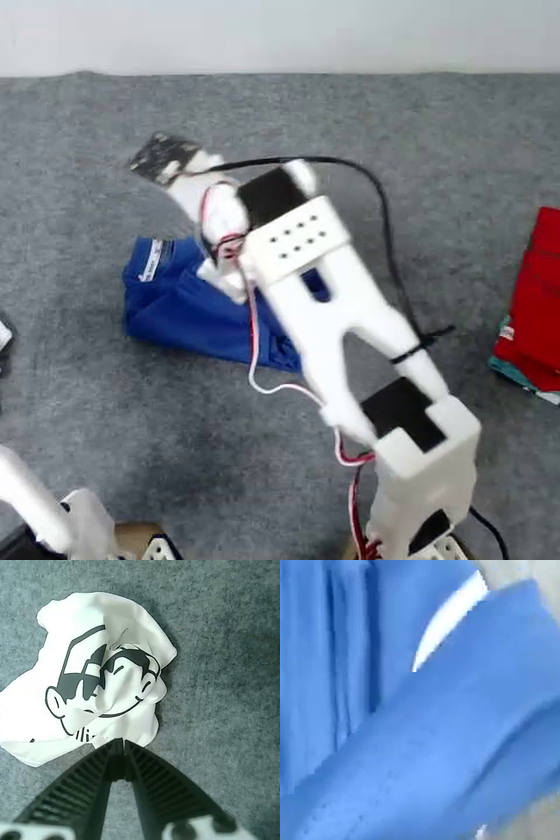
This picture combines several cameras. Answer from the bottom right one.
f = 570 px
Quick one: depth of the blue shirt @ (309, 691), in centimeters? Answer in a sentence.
The blue shirt @ (309, 691) appears at a camera distance of 18.8 cm.
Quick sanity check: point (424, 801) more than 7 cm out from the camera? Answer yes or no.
yes
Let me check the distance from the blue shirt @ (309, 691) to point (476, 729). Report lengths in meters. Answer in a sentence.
distance from the blue shirt @ (309, 691) to point (476, 729) is roughly 0.086 m
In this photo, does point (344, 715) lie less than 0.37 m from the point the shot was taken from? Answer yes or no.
yes
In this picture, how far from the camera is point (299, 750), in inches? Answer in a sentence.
Looking through the camera, point (299, 750) is about 7.4 in away.
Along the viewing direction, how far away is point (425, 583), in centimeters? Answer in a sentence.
From the viewpoint of this photo, point (425, 583) is 20.5 cm away.
